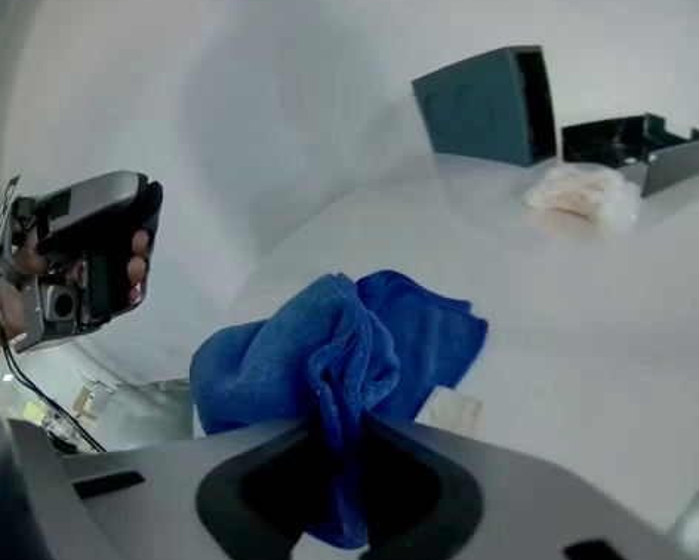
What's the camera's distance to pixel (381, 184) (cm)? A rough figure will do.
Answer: Somewhere near 41cm.
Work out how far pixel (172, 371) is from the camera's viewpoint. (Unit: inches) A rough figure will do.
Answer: Approximately 54in.
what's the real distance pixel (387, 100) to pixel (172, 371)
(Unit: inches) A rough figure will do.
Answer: They're about 81in apart.
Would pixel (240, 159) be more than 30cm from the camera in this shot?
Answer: Yes.
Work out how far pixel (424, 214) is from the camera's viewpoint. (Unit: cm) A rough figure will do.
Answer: Around 26cm.
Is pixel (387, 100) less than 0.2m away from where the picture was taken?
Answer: No.
